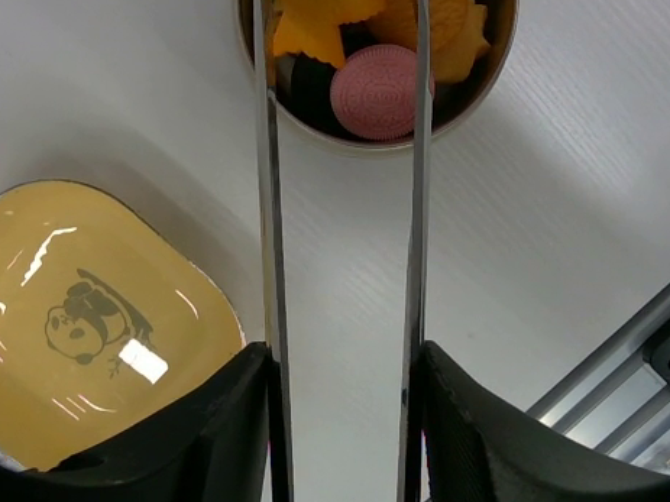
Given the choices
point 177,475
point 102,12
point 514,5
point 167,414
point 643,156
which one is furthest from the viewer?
point 643,156

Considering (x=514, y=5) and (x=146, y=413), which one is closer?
(x=514, y=5)

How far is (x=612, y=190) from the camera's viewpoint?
294 millimetres

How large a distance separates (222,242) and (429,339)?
12.5 centimetres

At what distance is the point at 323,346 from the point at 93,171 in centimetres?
14.9

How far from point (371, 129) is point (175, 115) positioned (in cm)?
10.0

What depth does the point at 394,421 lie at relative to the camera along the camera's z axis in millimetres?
320

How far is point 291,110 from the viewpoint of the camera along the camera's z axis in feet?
0.80

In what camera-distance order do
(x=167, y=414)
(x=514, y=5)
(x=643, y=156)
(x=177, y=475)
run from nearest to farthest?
(x=177, y=475)
(x=167, y=414)
(x=514, y=5)
(x=643, y=156)

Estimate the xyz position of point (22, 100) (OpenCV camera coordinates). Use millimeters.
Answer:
(-152, -73, 277)

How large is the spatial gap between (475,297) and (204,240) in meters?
0.15

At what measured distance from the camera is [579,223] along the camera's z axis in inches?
11.71

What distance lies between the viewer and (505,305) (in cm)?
30.6

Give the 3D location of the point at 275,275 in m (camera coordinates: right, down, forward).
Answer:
(-0.031, 0.013, 0.299)

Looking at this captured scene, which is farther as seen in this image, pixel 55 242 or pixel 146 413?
pixel 146 413

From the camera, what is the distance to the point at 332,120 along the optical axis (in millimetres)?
247

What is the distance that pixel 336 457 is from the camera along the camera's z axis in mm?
325

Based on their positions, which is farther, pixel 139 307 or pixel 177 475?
pixel 139 307

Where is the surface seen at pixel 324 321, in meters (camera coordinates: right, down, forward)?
(-0.005, 0.039, 0.306)

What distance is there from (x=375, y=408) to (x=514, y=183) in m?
0.14

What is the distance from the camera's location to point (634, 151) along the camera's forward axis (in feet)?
0.95

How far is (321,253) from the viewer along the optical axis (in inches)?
11.72

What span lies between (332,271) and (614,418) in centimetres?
18.8
